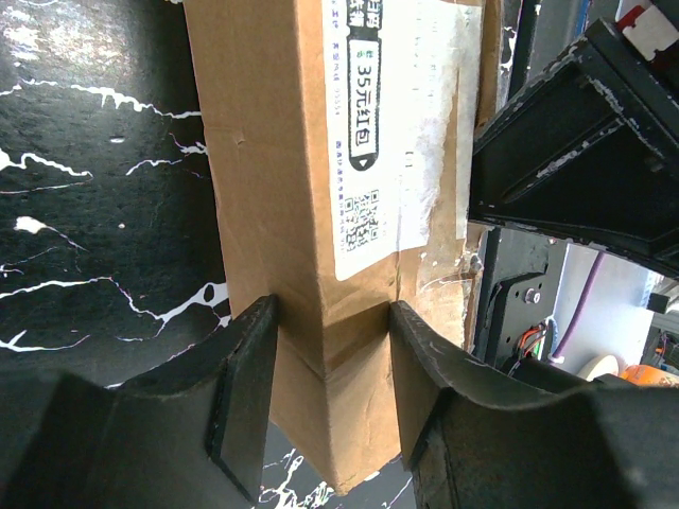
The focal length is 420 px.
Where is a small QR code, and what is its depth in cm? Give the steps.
Location: (362, 225)
Edge pixels: (361, 195), (361, 245)
Apparent size = 245 − 195 = 50 px
Real size ≈ 1.5 cm
Distance = focal length × real size / apparent size = 420 × 1.5 / 50 = 12.6 cm
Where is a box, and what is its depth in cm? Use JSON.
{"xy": [341, 161], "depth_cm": 10.9}
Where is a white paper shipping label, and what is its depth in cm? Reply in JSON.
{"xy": [395, 55], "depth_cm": 11.1}
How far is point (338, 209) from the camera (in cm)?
11.3
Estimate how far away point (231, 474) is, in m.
0.083
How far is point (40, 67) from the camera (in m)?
0.120
